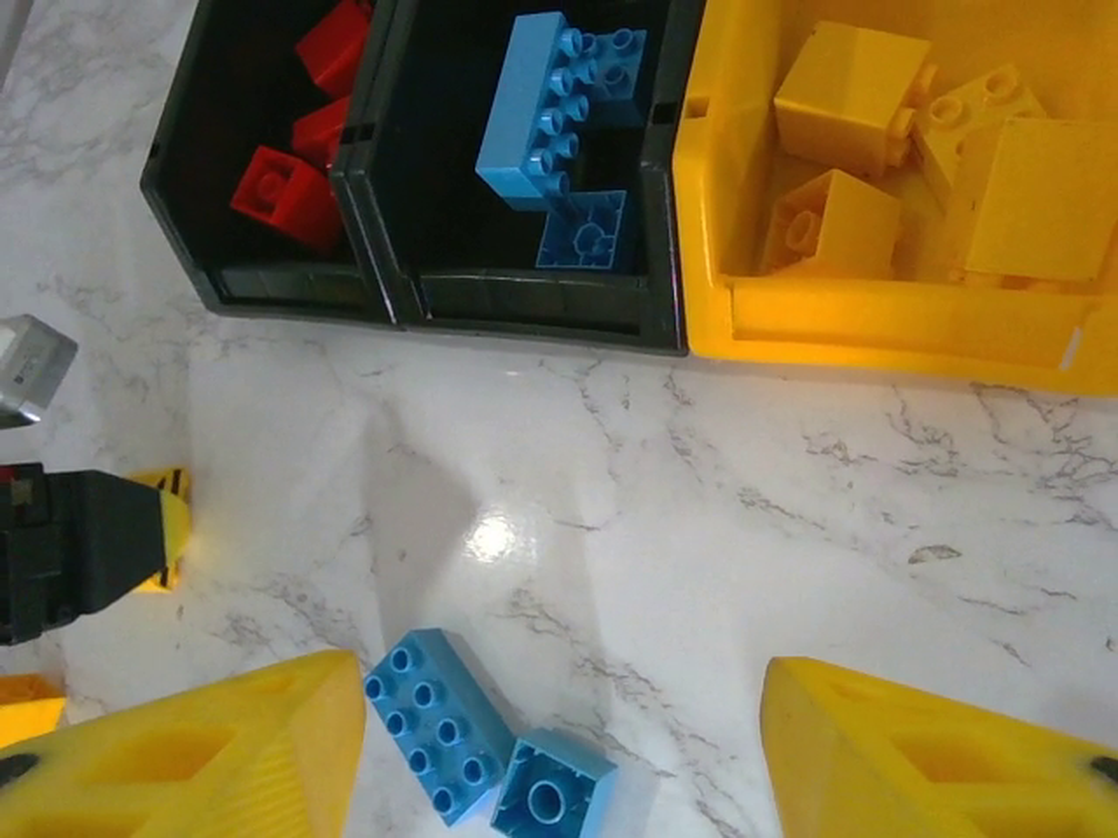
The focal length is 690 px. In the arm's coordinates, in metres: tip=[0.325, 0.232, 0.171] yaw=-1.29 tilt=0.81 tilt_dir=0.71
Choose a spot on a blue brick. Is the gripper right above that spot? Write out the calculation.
Blue brick: pixel (451, 737)
Where the gripper would land: (752, 653)
Offset right in the image ≈ -0.104 m
Offset up in the image ≈ -0.030 m
Image right, in the arm's axes = (cos(yaw), sin(yaw)) = (cos(-1.29), sin(-1.29)) = (0.277, -0.961)
Image up, in the arm's axes = (-sin(yaw), cos(yaw)) = (0.961, 0.277)
Move = offset right × image right + offset up × image up = -0.104 × (0.277, -0.961) + (-0.030) × (0.961, 0.277) = (-0.058, 0.092) m
Goal = tip + move = (0.325, 0.232) + (-0.058, 0.092) = (0.267, 0.324) m
Length of the move = √((-0.058)² + 0.092²) = 0.109 m
Lined up (within 0.02 m)? 0.109 ≥ 0.02, so no
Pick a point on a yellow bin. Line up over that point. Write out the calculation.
Yellow bin: pixel (933, 315)
Where the gripper would land: (752, 653)
Offset right in the image ≈ 0.063 m
Offset up in the image ≈ 0.092 m
Image right, in the arm's axes = (cos(yaw), sin(yaw)) = (cos(-1.29), sin(-1.29)) = (0.277, -0.961)
Image up, in the arm's axes = (-sin(yaw), cos(yaw)) = (0.961, 0.277)
Move = offset right × image right + offset up × image up = 0.063 × (0.277, -0.961) + 0.092 × (0.961, 0.277) = (0.106, -0.035) m
Goal = tip + move = (0.325, 0.232) + (0.106, -0.035) = (0.431, 0.197) m
Length of the move = √(0.106² + (-0.035)²) = 0.112 m
Already lined up (within 0.02 m)? 0.112 ≥ 0.02, so no
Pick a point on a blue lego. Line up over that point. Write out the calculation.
Blue lego: pixel (556, 789)
Where the gripper would land: (752, 653)
Offset right in the image ≈ -0.065 m
Offset up in the image ≈ -0.045 m
Image right, in the arm's axes = (cos(yaw), sin(yaw)) = (cos(-1.29), sin(-1.29)) = (0.277, -0.961)
Image up, in the arm's axes = (-sin(yaw), cos(yaw)) = (0.961, 0.277)
Move = offset right × image right + offset up × image up = -0.065 × (0.277, -0.961) + (-0.045) × (0.961, 0.277) = (-0.061, 0.050) m
Goal = tip + move = (0.325, 0.232) + (-0.061, 0.050) = (0.264, 0.282) m
Length of the move = √((-0.061)² + 0.050²) = 0.079 m
Already lined up (within 0.02 m)? 0.079 ≥ 0.02, so no
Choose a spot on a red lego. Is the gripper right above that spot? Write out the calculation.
Red lego: pixel (285, 192)
Where the gripper would land: (752, 653)
Offset right in the image ≈ -0.183 m
Offset up in the image ≈ 0.195 m
Image right, in the arm's axes = (cos(yaw), sin(yaw)) = (cos(-1.29), sin(-1.29)) = (0.277, -0.961)
Image up, in the arm's axes = (-sin(yaw), cos(yaw)) = (0.961, 0.277)
Move = offset right × image right + offset up × image up = -0.183 × (0.277, -0.961) + 0.195 × (0.961, 0.277) = (0.137, 0.230) m
Goal = tip + move = (0.325, 0.232) + (0.137, 0.230) = (0.462, 0.462) m
Length of the move = √(0.137² + 0.230²) = 0.268 m
Lined up (within 0.02 m)? 0.268 ≥ 0.02, so no
